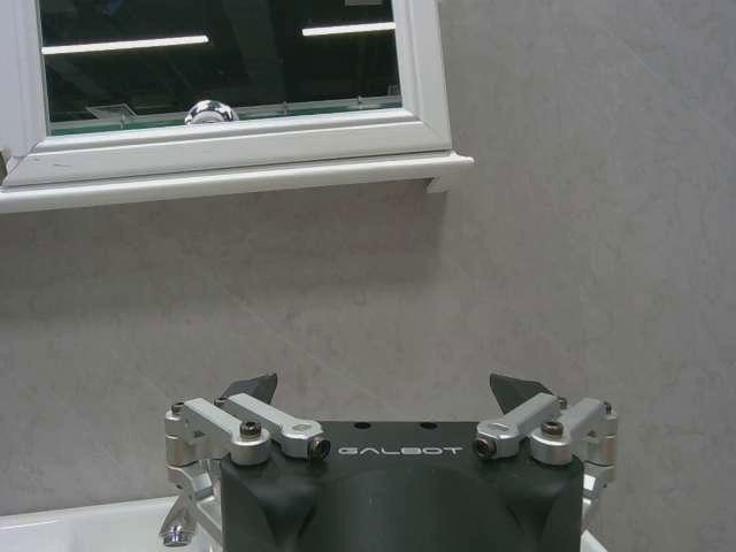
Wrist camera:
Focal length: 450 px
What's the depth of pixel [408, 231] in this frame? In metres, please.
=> about 0.594 metres
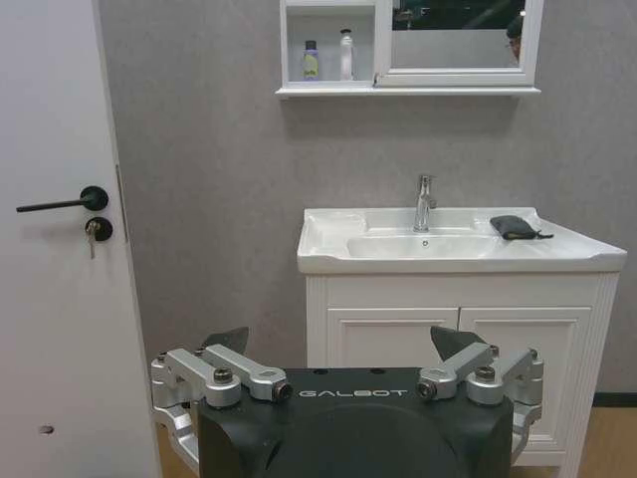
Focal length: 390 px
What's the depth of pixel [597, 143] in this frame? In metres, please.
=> about 1.315 metres
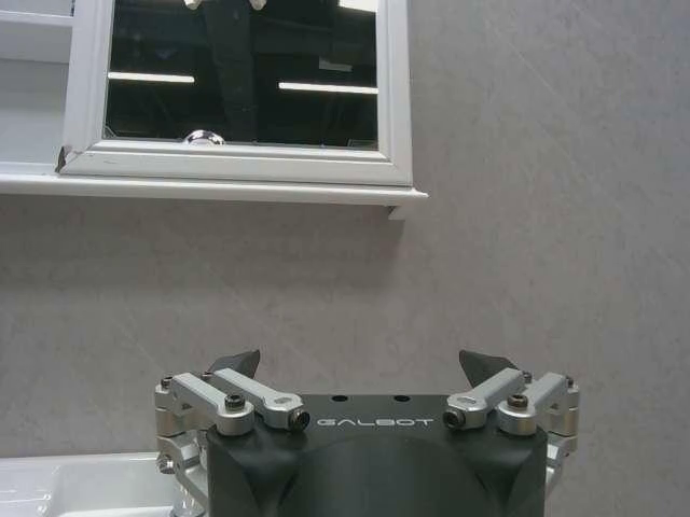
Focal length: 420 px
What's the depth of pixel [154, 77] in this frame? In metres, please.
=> about 0.597 metres
